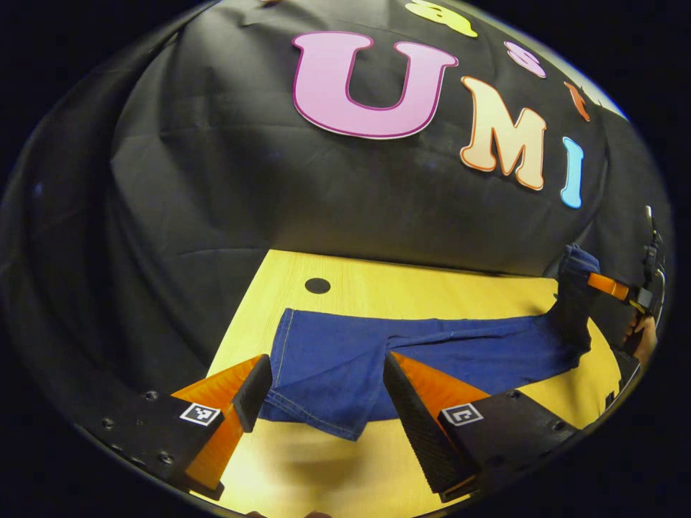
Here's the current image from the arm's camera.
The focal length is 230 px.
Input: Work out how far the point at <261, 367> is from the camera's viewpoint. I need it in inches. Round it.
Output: 5
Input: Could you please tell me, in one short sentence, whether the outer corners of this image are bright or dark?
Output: The outer corners of the image are dark.
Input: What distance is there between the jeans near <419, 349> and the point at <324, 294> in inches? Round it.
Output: 9
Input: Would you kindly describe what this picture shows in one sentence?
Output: A wide-angle view shows gripper fingers in front of a dark blue denim garment on a yellowish wooden table, with another gripper holding the garment at the right and colorful letters on a black cloth backdrop.
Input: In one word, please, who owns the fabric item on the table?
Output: Unknown
